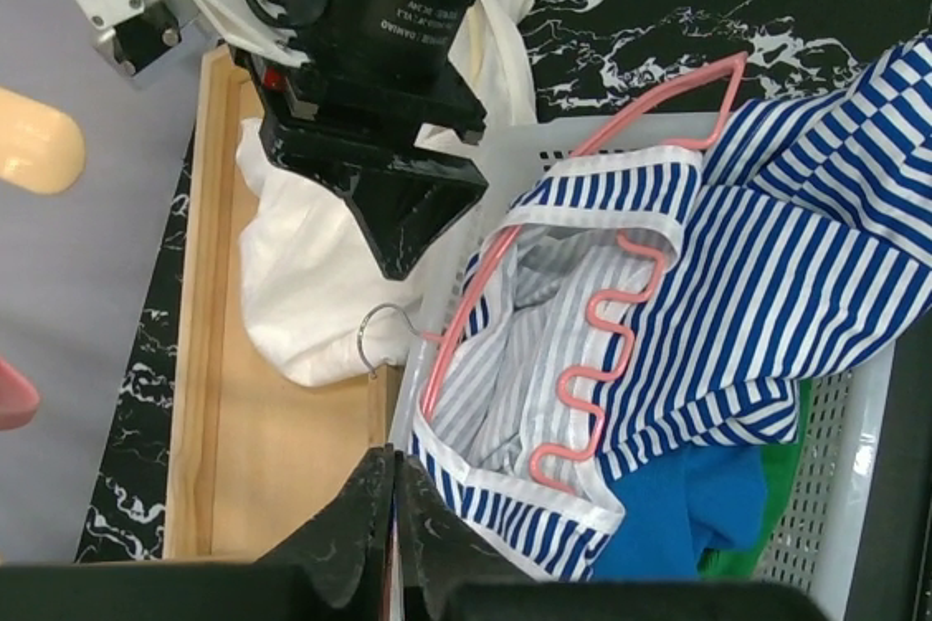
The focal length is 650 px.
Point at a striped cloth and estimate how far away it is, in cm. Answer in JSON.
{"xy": [794, 232], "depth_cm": 32.8}
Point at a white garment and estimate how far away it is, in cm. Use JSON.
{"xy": [313, 281], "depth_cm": 53.3}
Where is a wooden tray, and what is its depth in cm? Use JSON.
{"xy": [265, 446], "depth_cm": 61.8}
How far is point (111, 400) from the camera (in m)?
0.74
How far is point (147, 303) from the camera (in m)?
0.75
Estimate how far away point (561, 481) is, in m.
0.36
